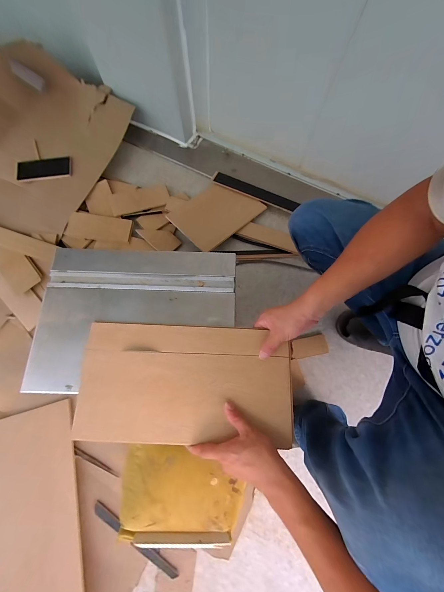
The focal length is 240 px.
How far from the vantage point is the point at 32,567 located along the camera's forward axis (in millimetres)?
605

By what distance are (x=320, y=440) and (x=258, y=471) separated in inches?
6.39

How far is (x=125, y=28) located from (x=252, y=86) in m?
0.45

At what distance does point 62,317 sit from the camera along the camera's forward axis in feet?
1.57

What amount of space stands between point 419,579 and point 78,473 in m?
0.78

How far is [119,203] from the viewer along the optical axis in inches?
33.74

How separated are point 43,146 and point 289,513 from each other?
1.31m

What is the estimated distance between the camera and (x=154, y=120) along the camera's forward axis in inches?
40.50

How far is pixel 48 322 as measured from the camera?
47.4cm

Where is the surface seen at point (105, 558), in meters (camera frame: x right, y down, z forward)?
(-0.298, 0.671, 0.605)

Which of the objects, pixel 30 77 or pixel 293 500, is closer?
pixel 293 500

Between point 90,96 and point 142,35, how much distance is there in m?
0.33

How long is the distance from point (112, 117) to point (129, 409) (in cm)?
106.8

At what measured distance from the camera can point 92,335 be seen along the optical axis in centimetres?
46.9

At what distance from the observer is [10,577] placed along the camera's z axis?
0.60 meters

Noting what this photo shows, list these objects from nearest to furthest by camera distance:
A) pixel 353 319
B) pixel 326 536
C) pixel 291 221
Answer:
pixel 326 536
pixel 291 221
pixel 353 319

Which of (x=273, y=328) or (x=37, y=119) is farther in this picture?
(x=37, y=119)

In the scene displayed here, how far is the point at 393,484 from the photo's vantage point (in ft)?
0.79

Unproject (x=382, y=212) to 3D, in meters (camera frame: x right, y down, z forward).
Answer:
(0.269, -0.140, 0.395)

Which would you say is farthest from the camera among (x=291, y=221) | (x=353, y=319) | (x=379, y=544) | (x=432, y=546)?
(x=353, y=319)

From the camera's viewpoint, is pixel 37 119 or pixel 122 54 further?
pixel 37 119

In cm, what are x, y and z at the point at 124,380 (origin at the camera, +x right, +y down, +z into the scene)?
(-18.1, 15.8, 44.0)

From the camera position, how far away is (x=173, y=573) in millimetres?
599
